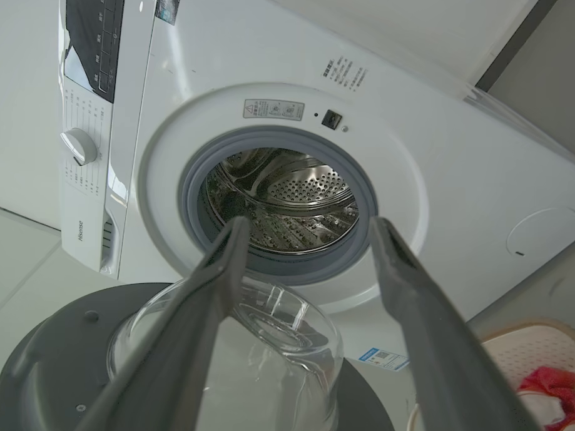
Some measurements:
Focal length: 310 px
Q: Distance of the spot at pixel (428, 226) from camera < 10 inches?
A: no
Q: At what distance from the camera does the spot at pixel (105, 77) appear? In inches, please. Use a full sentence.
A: Looking through the camera, the spot at pixel (105, 77) is about 16.5 inches away.
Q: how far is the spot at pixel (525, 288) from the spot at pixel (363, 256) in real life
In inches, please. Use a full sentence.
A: As the crow flies, the spot at pixel (363, 256) to the spot at pixel (525, 288) is 12.6 inches.
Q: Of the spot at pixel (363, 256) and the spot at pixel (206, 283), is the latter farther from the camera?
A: no
